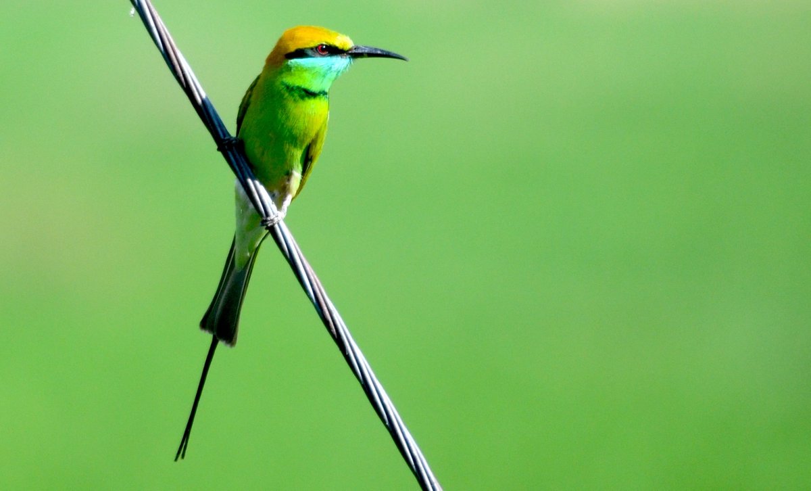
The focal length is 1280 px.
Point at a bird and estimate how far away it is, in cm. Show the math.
Location: (275, 159)
Endpoints: (174, 458), (320, 29)
Size in pixels = sqrt((320 - 174)^2 + (458 - 29)^2) = 453 px
Real size ≈ 20.0 cm
Distance = focal length * real size / size in pixels = 1280 * 20.0 / 453 = 56.5 cm
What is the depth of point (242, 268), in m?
0.550
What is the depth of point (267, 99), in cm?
56.3
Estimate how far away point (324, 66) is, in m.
0.564
